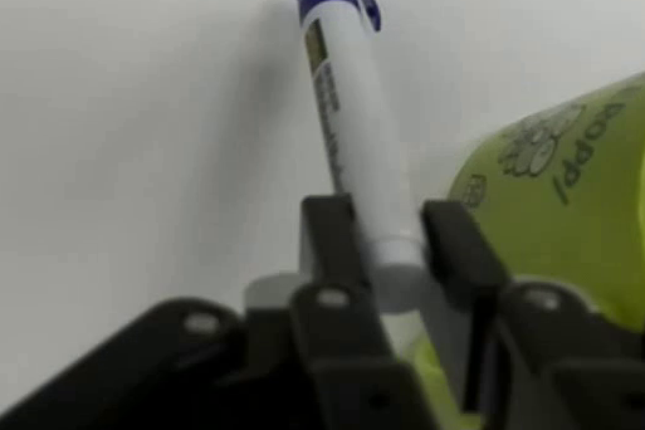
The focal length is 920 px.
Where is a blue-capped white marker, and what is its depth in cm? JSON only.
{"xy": [338, 11], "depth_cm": 21.6}
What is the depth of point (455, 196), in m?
0.277
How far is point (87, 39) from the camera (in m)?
0.265
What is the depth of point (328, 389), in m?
0.100
